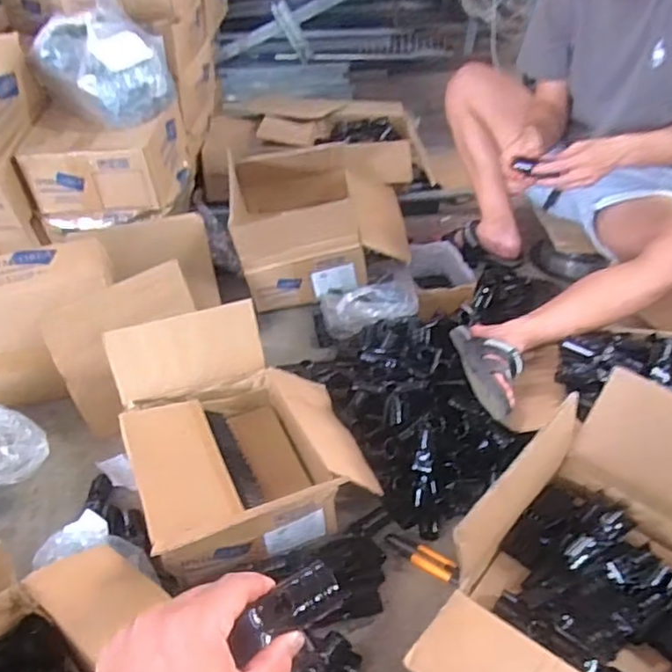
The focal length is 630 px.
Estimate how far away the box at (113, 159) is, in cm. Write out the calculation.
Endpoints: (16, 161), (189, 161)
Physical span ≈ 38.7 cm
Span in the image = 189 - 16 = 173 px
Distance = focal length · physical span / span in the image = 630 · 38.7 / 173 = 140.9 cm
